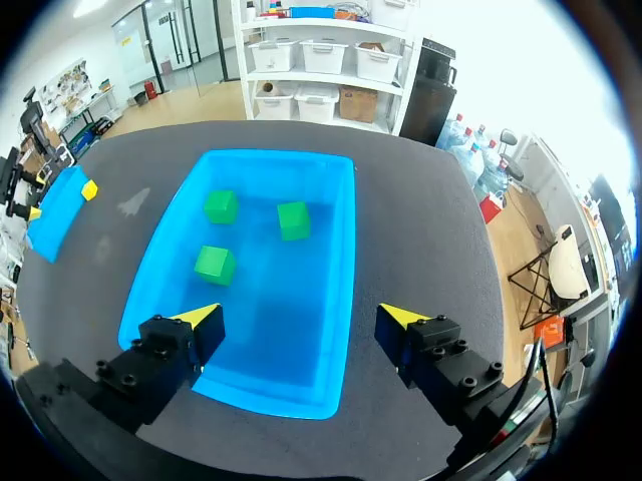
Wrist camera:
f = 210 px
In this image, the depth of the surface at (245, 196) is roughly 26.0 cm.
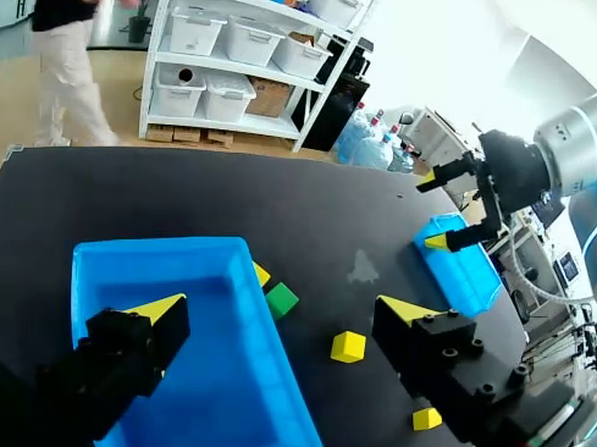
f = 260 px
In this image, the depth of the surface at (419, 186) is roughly 35.6 cm.
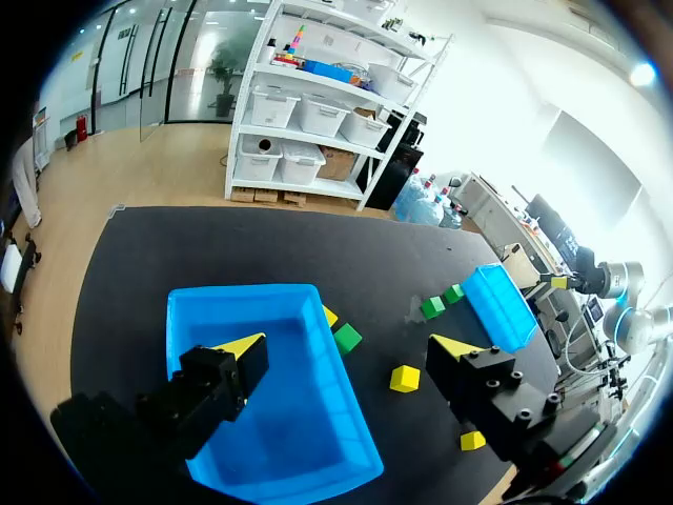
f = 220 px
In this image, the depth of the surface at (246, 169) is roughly 129.1 cm.
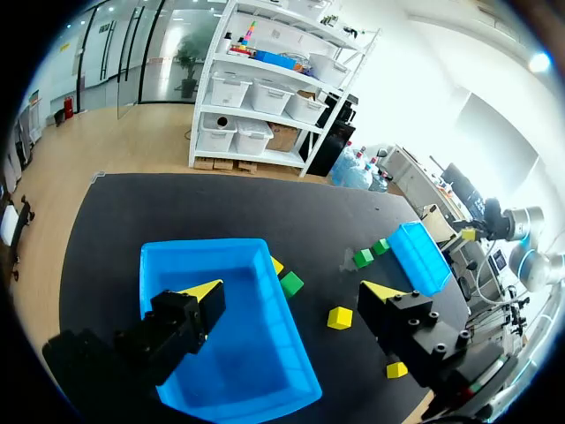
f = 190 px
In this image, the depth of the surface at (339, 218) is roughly 47.3 cm.
